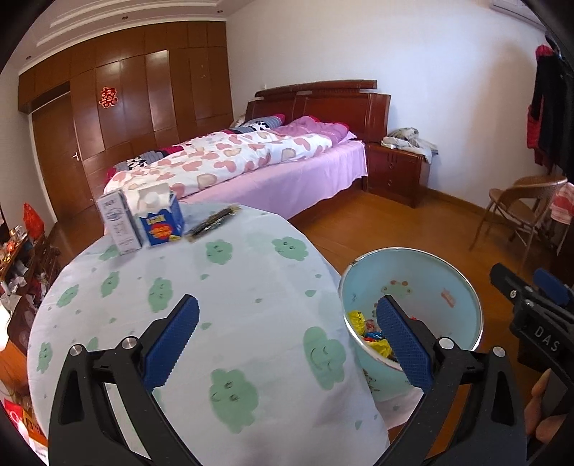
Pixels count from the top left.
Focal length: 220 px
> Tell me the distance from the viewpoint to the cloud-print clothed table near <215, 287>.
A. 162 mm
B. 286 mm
B
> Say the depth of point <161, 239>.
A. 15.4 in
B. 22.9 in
A
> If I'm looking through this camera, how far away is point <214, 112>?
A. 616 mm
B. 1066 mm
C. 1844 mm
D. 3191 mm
D
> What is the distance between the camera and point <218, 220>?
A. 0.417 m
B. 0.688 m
A
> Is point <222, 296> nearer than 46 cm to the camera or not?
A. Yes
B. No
A
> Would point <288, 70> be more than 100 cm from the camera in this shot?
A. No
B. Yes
B
